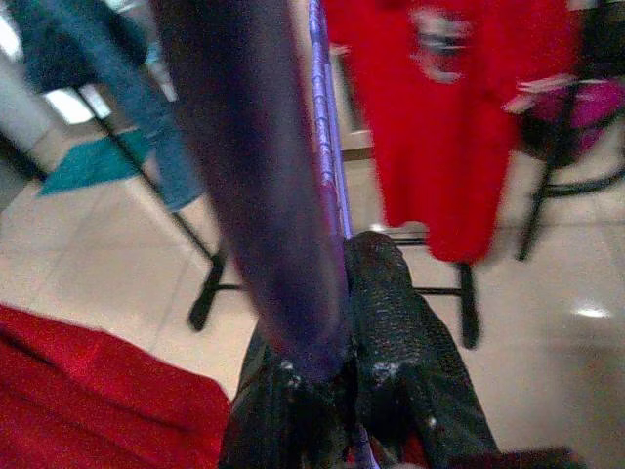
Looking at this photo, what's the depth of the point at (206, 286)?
101.0 centimeters.
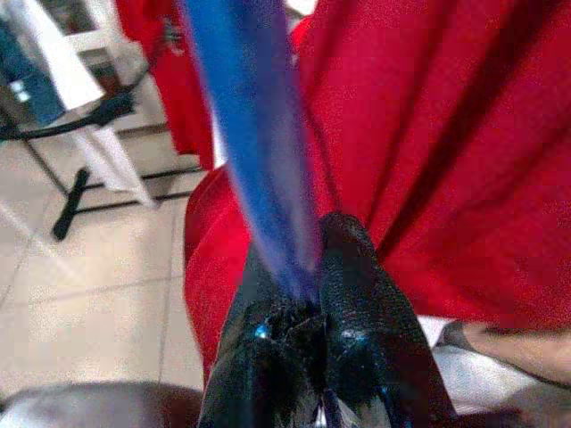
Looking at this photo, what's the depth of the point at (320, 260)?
6.6 centimeters.
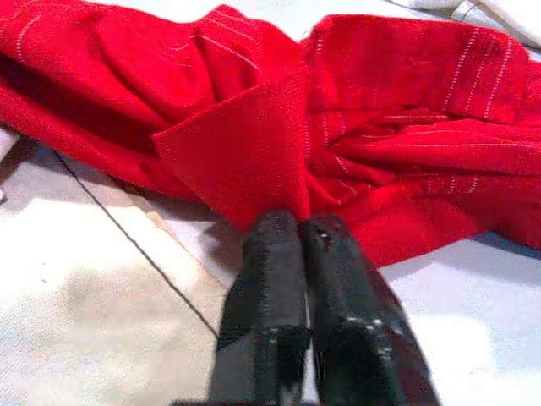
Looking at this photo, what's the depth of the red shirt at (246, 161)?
9.6 centimeters.
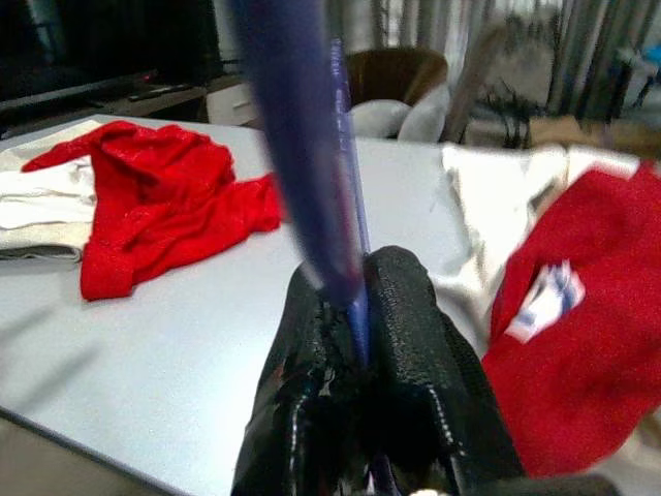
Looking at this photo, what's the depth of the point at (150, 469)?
25.6 centimeters.
